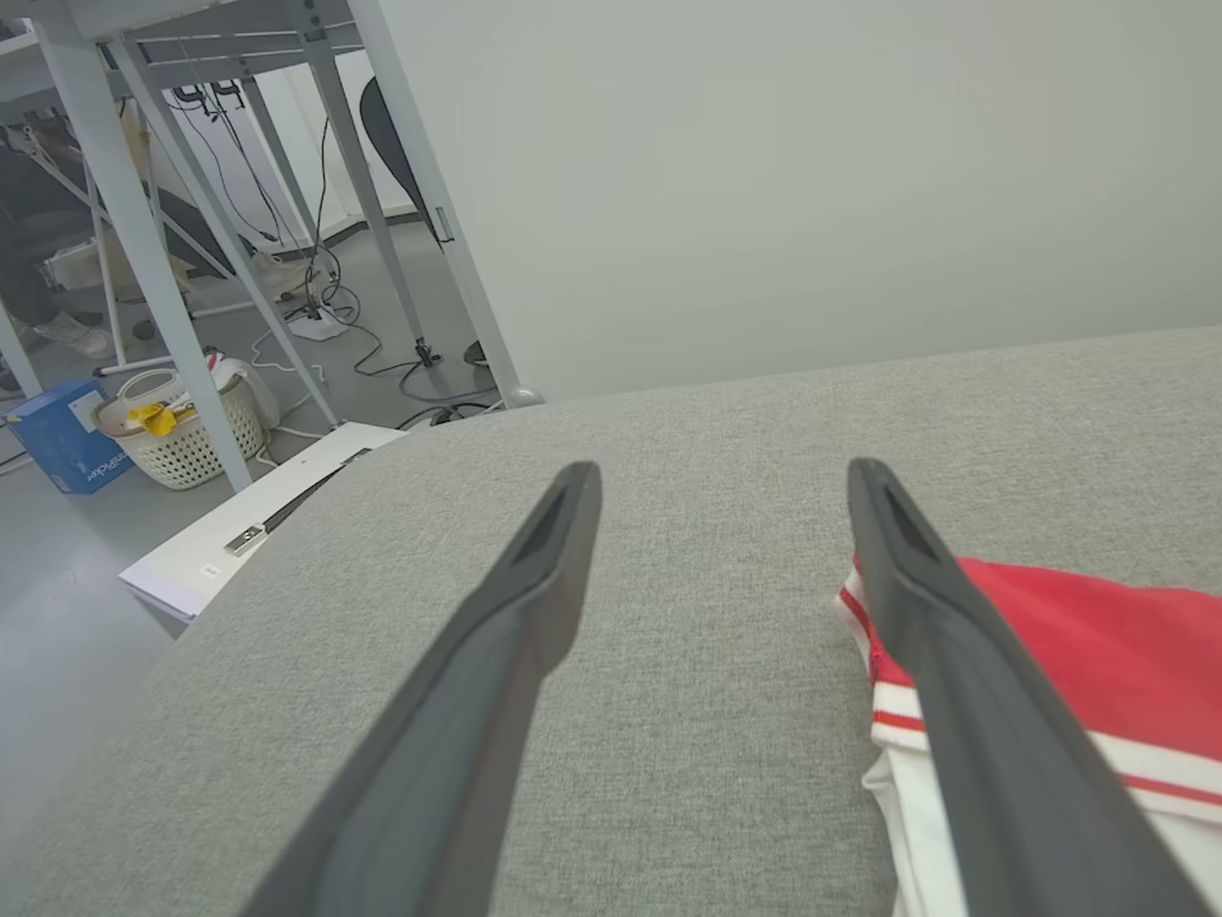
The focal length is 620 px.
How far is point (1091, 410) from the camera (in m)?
0.298
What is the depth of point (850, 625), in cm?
21.8
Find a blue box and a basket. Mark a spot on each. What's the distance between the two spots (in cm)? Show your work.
Blue box: at (69, 447), depth ≈ 108.7 cm
Basket: at (176, 456), depth ≈ 102.6 cm
Gap in the image plane ≈ 26.6 cm
Depth gap = 108.7 - 102.6 = 6.1 cm
Distance = sqrt(gap in the image plane^2 + depth gap^2) = sqrt(26.6^2 + 6.1^2) = 27.3 cm
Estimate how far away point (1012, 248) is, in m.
0.534
